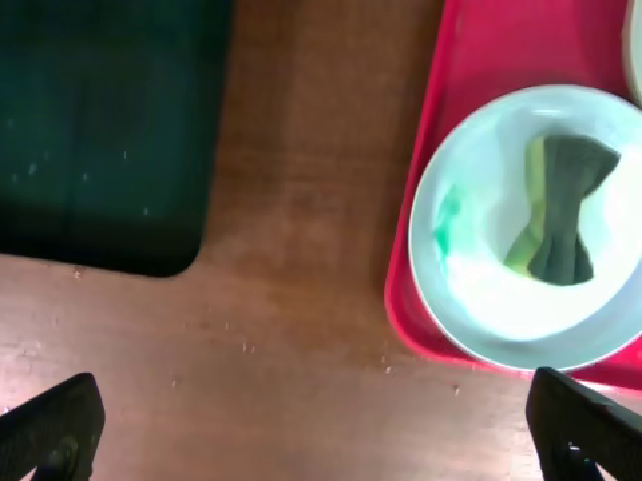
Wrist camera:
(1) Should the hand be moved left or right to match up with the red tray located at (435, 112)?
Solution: right
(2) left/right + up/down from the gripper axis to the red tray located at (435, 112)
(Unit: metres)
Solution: right by 0.08; up by 0.02
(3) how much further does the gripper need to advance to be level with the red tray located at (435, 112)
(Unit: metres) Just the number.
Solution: 0.23
